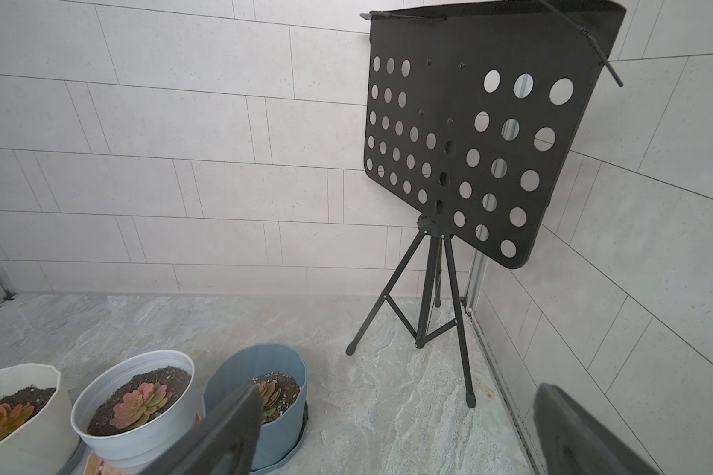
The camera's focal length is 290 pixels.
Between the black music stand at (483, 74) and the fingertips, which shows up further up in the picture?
the black music stand at (483, 74)

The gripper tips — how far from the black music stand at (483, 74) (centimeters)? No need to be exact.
37 cm

